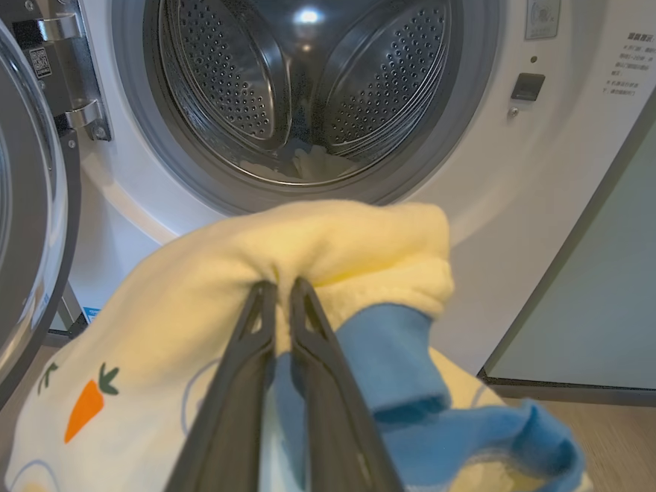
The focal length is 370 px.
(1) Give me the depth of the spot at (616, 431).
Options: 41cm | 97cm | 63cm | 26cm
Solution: 63cm
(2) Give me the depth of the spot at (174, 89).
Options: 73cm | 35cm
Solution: 35cm
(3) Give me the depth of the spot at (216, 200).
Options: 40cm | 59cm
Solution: 40cm
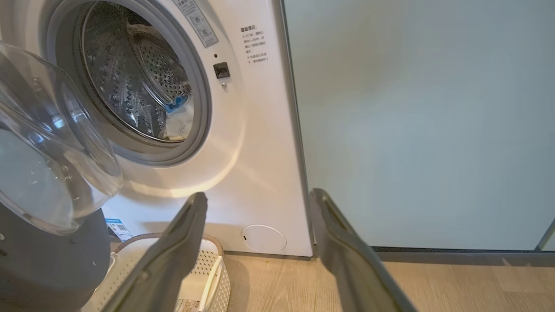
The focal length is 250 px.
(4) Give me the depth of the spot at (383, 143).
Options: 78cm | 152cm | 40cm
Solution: 40cm
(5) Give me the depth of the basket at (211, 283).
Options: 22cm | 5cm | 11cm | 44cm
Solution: 44cm
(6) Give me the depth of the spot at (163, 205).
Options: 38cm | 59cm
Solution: 59cm
